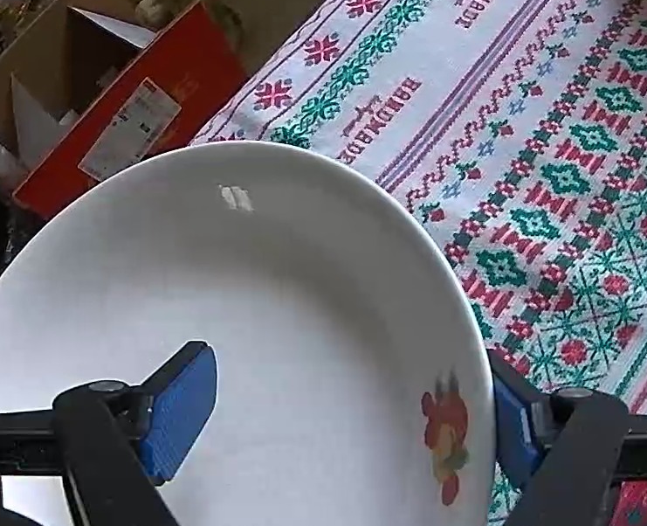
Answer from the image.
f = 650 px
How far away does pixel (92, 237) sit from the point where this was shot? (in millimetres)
About 195 millimetres
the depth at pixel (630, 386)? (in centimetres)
About 15.1 centimetres
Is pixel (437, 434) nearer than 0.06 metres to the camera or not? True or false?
False
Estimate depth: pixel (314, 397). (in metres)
About 0.163 metres
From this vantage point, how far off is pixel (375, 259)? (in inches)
About 6.2 inches
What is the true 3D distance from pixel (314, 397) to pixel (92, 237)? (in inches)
About 3.4 inches
